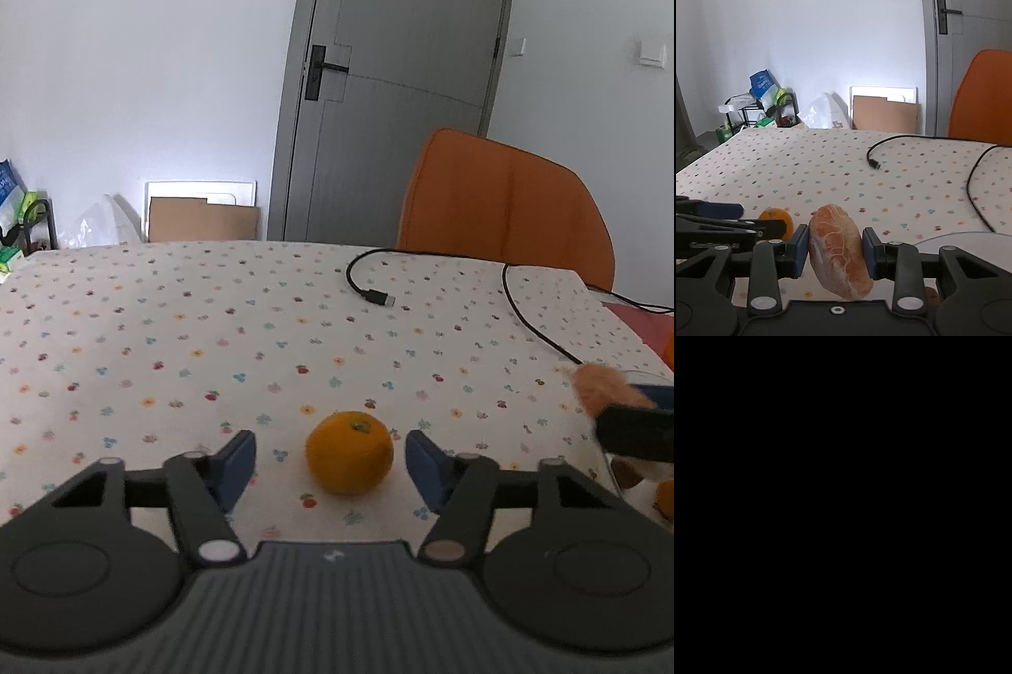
<question>Could you tell me how far apart the peeled orange segment at (x=840, y=252) and pixel (x=699, y=91) really are?</question>
<answer>2763 mm</answer>
<question>What is the depth value of the peeled orange segment at (x=840, y=252)?</question>
<answer>111 mm</answer>
<question>is pixel (x=815, y=84) behind pixel (x=999, y=9) depth-wise
True or false?</question>
<answer>True</answer>
<question>does pixel (x=725, y=159) exceed 1100 mm in distance from the camera
True or false?</question>
<answer>False</answer>
<question>What is the depth value of pixel (x=699, y=91)?</question>
<answer>2248 mm</answer>
<question>Pixel (x=883, y=148): how much farther than pixel (x=771, y=228)?</question>
<answer>207 mm</answer>
<question>Tell me how far into the scene pixel (x=760, y=118) sits, measured from the camera.</question>
<answer>1862 mm</answer>
